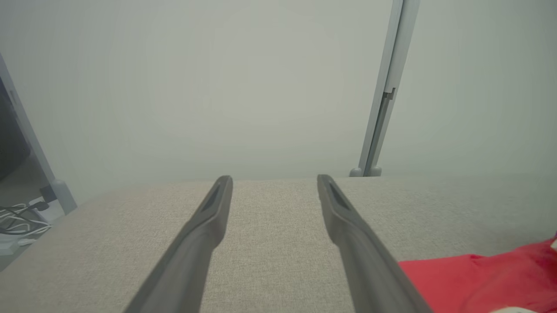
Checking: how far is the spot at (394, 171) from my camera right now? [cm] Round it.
76 cm

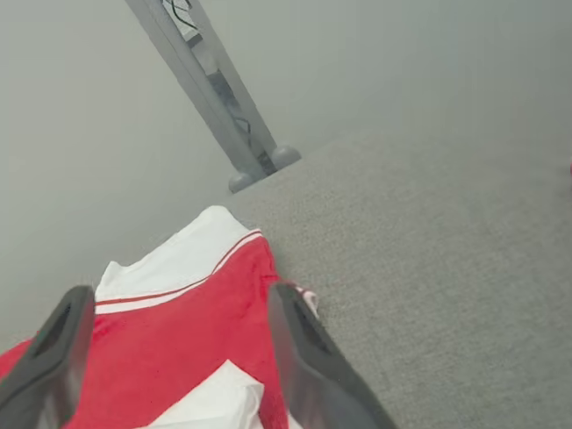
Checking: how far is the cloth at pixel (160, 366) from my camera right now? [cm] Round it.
23 cm

